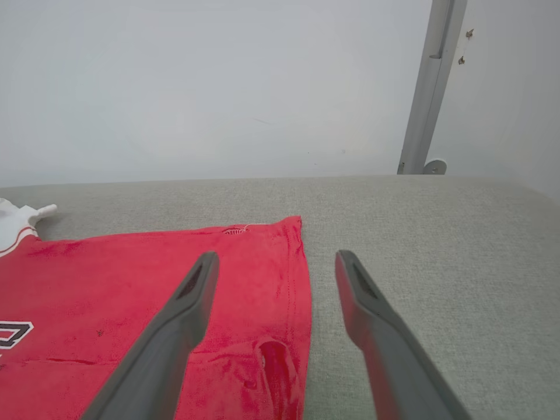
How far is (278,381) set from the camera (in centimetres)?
17.8

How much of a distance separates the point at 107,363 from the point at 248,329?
0.10 metres

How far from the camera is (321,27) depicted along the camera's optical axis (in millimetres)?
403

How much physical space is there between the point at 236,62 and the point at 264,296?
1.175ft

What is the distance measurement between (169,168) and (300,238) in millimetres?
375

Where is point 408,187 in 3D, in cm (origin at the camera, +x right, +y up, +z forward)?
(15.2, 2.6, 34.8)

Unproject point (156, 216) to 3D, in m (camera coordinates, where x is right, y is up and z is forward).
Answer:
(-0.148, -0.008, 0.339)

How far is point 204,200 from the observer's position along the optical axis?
35.7cm

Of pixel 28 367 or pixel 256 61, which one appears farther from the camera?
pixel 256 61

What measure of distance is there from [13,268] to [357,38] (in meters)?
0.51

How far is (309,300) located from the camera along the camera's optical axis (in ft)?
0.75

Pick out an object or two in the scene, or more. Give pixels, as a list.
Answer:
- pole (430,88)

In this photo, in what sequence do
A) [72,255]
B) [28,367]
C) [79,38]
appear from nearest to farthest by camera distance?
[28,367], [72,255], [79,38]

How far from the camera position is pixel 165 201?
14.29 inches

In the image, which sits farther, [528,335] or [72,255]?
[72,255]

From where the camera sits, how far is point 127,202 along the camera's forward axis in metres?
0.37

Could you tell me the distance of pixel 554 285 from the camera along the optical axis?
232mm

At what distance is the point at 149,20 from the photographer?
38.6 cm
